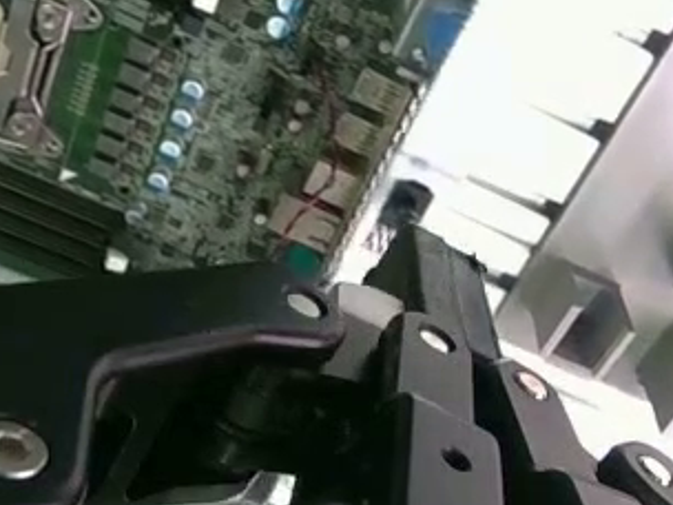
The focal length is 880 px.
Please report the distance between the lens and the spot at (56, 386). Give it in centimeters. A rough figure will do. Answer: 8 centimeters from the camera.
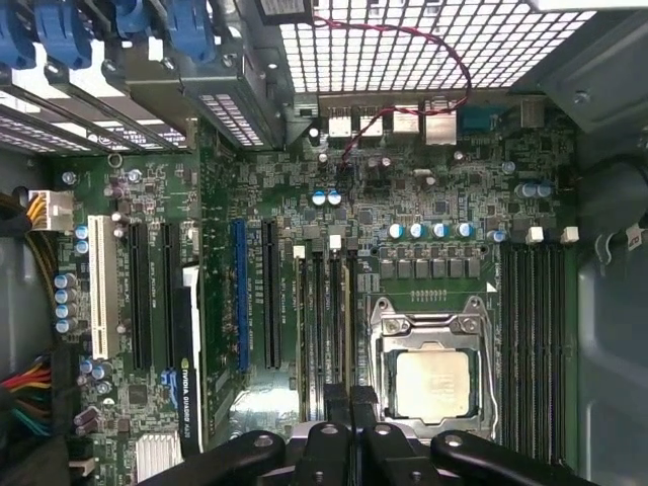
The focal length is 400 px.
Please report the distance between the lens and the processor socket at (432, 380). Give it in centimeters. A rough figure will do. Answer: 24 centimeters from the camera.
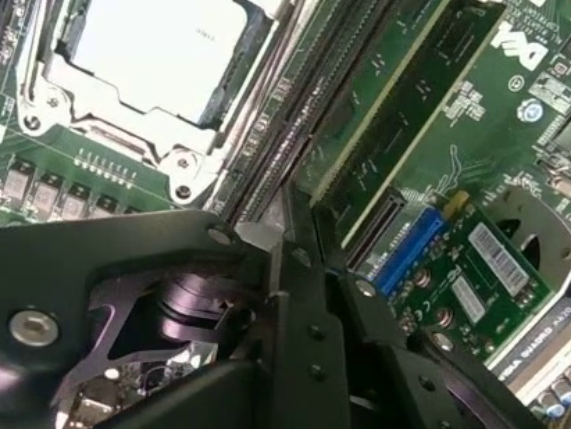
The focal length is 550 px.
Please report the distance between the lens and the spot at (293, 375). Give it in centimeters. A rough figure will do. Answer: 8 centimeters from the camera.
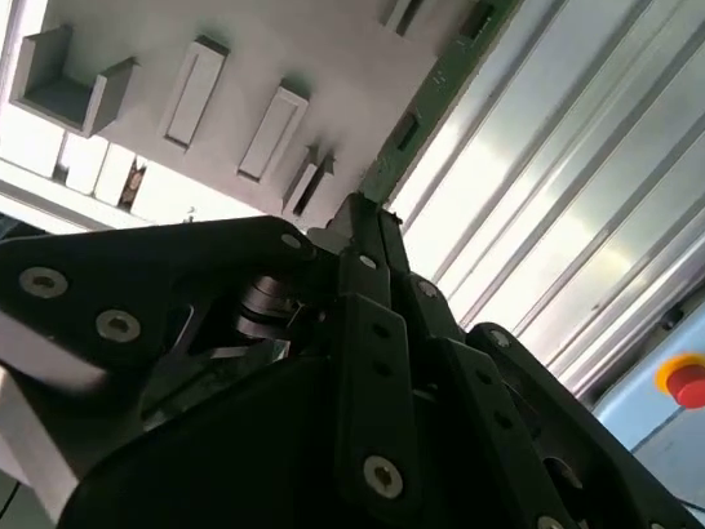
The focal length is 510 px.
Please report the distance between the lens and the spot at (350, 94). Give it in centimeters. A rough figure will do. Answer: 27 centimeters from the camera.
